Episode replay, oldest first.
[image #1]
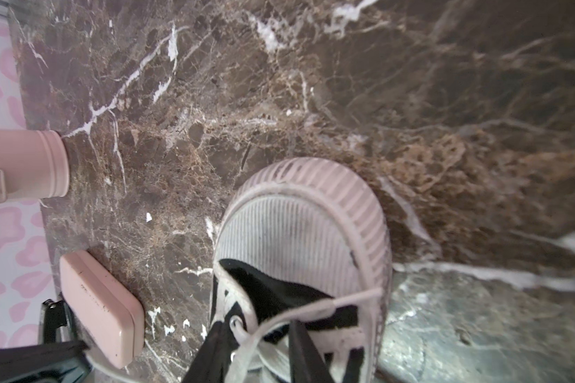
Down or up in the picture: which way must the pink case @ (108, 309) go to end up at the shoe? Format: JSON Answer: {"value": "up"}
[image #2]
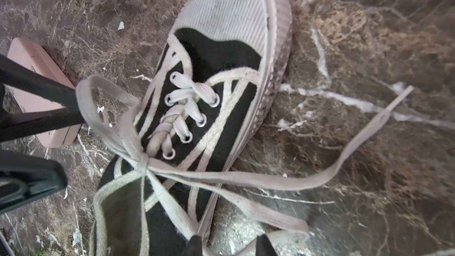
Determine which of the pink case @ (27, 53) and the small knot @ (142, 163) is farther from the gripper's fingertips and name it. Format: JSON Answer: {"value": "pink case"}
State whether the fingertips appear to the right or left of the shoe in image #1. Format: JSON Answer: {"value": "left"}
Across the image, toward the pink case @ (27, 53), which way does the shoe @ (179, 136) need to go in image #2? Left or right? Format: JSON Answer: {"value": "left"}
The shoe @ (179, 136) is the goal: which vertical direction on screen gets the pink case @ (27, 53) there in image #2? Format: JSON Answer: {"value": "down"}
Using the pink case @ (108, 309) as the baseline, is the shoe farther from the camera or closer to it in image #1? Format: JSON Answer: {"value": "closer"}
